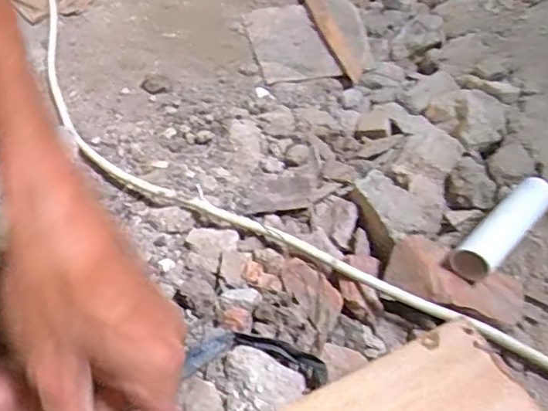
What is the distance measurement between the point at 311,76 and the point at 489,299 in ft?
1.114

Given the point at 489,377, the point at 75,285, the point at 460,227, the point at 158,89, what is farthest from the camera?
the point at 158,89

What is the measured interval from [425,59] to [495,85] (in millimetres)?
108

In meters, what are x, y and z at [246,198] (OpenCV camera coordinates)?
(-0.026, -0.007, 0.532)

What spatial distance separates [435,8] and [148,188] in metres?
0.472

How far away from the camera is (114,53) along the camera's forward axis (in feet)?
2.288

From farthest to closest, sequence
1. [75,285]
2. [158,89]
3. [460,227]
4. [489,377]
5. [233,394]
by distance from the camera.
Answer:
[158,89]
[460,227]
[233,394]
[489,377]
[75,285]

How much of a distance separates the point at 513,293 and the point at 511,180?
121 millimetres

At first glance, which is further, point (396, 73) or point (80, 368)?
point (396, 73)

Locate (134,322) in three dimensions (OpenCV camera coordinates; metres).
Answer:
(-0.065, 0.055, 0.264)

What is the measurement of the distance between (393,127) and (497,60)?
0.188 meters

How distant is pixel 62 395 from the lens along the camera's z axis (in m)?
0.262

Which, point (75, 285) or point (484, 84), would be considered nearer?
point (75, 285)

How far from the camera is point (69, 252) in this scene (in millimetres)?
256

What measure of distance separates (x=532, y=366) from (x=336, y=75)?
39.2 cm

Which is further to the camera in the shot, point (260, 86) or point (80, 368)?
point (260, 86)

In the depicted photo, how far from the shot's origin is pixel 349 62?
67.2 centimetres

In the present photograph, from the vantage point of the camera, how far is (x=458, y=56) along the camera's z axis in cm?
67.5

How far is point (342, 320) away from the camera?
0.448 metres

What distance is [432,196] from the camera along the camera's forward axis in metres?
0.535

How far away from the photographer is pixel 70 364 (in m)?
0.260

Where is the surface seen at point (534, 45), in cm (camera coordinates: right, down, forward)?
(31.1, -19.2, 65.5)

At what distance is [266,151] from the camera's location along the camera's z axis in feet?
1.908
